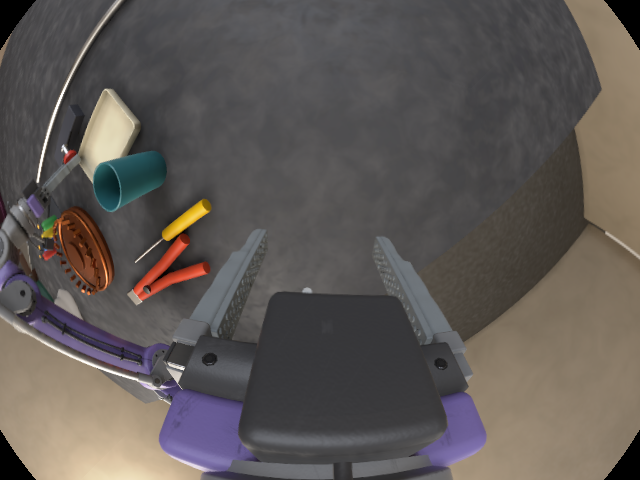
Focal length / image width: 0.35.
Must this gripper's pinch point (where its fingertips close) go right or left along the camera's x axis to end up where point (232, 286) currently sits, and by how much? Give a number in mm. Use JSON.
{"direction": "left", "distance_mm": 42}

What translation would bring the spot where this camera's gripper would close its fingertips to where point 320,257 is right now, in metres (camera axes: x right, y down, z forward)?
(0.000, 0.026, 0.195)

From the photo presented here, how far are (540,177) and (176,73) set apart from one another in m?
2.038

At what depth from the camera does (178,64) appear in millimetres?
215

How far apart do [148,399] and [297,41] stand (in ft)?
5.748

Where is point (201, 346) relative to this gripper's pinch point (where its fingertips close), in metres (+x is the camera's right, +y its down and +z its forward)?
(-0.036, 0.029, -0.114)

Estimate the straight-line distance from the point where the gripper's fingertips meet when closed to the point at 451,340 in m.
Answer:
0.116

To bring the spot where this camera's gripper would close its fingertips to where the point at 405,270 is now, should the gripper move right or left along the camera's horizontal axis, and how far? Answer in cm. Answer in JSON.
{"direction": "right", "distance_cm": 4.8}

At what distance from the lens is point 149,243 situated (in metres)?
0.351

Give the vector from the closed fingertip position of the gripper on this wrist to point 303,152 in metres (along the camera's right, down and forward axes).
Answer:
(-0.023, -0.121, 0.120)

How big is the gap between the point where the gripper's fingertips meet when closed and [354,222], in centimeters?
17.7

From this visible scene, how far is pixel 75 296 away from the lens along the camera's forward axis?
451 mm

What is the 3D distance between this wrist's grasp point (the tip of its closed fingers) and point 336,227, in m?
0.174

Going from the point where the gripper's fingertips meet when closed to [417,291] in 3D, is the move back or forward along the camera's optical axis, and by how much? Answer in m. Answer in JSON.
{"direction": "back", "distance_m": 0.065}

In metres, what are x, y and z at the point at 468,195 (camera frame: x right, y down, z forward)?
(0.248, -0.074, 0.312)

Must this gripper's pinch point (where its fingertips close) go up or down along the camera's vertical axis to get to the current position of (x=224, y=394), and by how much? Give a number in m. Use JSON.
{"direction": "down", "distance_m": 0.036}

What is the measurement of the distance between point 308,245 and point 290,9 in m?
0.365

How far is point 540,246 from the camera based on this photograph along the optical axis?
1.306 m

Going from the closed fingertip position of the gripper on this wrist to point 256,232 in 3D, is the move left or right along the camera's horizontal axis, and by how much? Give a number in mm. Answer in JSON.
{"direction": "left", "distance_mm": 46}

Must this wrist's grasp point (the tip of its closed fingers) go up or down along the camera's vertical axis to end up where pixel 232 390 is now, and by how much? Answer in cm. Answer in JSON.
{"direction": "down", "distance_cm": 3.5}
